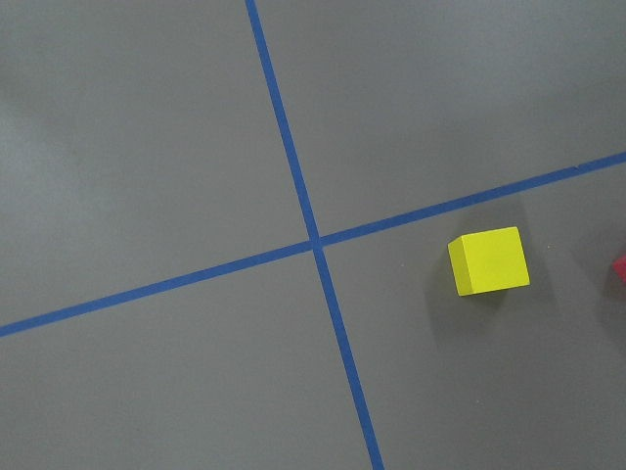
Operator: Does the width of the yellow block at 487,259 fall short of 3 cm?
A: Yes
B: No
Robot: B
Operator: How do I get the yellow block at 487,259 to the location of the red block at 620,264? Answer in camera directions: left/right, up/down, forward/back.
A: right by 14.0 cm, down by 0.7 cm and forward by 3.6 cm
B: left by 14.0 cm, down by 0.7 cm and forward by 3.6 cm
Robot: A
